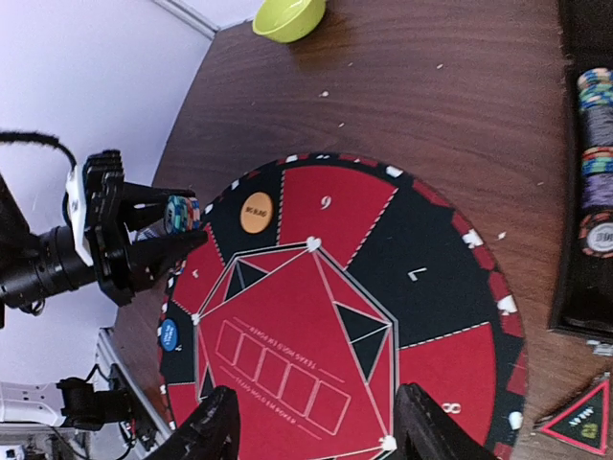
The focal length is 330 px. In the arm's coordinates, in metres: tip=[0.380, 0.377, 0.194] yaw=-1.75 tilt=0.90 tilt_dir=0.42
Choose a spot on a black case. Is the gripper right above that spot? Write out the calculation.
Black case: pixel (581, 311)
Where the gripper would land: (445, 349)
Gap right in the picture: about 0.106 m
Gap up in the picture: about 0.015 m
Picture right, in the arm's axes = (cos(yaw), sin(yaw)) = (cos(-1.75), sin(-1.75)) = (-0.178, -0.984)
Picture up, in the arm's axes = (-sin(yaw), cos(yaw)) = (0.984, -0.178)
Move = gap right * picture right + gap up * picture up = 0.106 * (-0.178, -0.984) + 0.015 * (0.984, -0.178) = (-0.004, -0.107) m
Target = tip + move = (0.380, 0.377) + (-0.004, -0.107) = (0.376, 0.270) m
Length of the move = sqrt((-0.004)^2 + (-0.107)^2) = 0.107 m
Lined up (within 0.02 m)? 0.107 >= 0.02, so no
